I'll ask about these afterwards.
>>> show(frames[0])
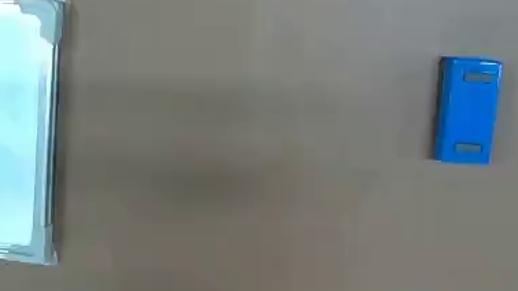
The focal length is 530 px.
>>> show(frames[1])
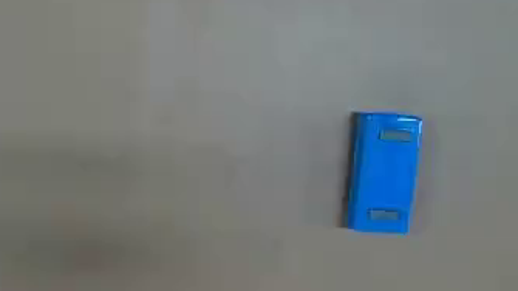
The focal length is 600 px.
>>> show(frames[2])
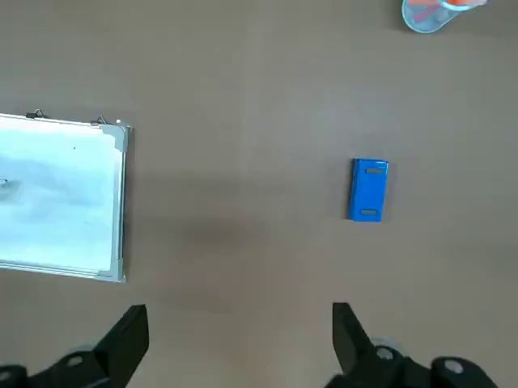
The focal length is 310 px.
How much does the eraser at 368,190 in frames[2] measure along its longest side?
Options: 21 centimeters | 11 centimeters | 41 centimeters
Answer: 11 centimeters
